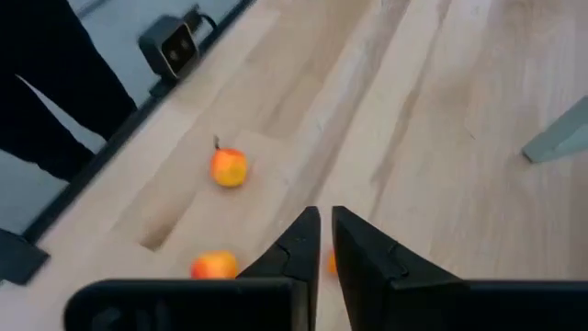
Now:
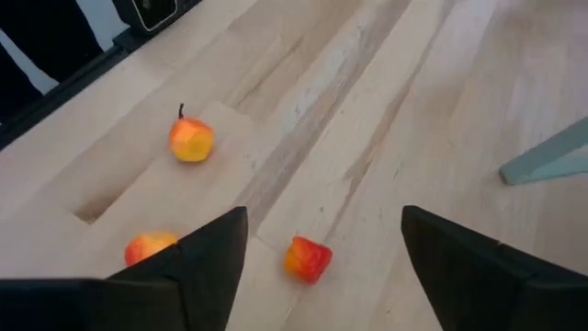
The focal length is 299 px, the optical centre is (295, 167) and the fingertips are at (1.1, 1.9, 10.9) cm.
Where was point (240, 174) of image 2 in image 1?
[275, 191]
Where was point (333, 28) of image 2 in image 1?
[339, 43]
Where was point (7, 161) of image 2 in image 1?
[82, 211]
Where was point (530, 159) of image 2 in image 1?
[549, 136]
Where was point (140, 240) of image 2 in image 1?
[201, 260]
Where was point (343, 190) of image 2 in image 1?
[372, 193]
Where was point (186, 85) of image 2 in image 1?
[217, 118]
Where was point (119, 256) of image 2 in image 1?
[185, 276]
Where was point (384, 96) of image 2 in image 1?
[397, 98]
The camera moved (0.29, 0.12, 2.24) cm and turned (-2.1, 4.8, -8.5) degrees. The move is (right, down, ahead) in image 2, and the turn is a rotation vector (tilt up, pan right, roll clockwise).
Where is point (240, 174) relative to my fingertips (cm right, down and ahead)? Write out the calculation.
Same point in image 1: (275, 191)
Lens distortion: small
Corrected for the turn = (275, 191) rotated by (2.1, -4.8, 8.5) degrees = (247, 175)
Disparity in x = 247 - 240 = 7 px, too small to triangulate
Depth ≈ 22.3 cm
Right of the camera = (x - centre x) · depth / focal length = (240 - 295) · 22.3 / 299 = -4.1 cm
Down from the camera = (y - centre y) · depth / focal length = (174 - 167) · 22.3 / 299 = 0.5 cm
From the fingertips = (right, down, depth) - fingertips = (-4.1, 0.5, 22.3) - (1.1, 1.9, 10.9) = (-5.2, -1.4, 11.4) cm
If I closed now, would that point be between the fingertips? no
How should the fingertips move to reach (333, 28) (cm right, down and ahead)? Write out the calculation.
Same point in image 1: (339, 43)
Lens distortion: small
Corrected for the turn = (339, 43) rotated by (2.1, -4.8, 8.5) degrees = (333, 38)
Disparity in y = 38 - 28 = 10 px
Pixels from centre = 38 - 167 = -129 px
Depth = (focal length · move down - pixels from centre · move ahead) / disparity = (299 · 0.12 - (-129) · 2.24) / 10 = (35.88 - (-288.96)) / 10 = 324.84 / 10 = 32.5 cm
Right of the camera ≈ 4.2 cm
Down from the camera ≈ -15.3 cm
From the fingertips = (right, down, depth) - fingertips = (4.2, -15.3, 32.5) - (1.1, 1.9, 10.9) = (3.1, -17.2, 21.6) cm
If I closed now, would that point be between the fingertips? no
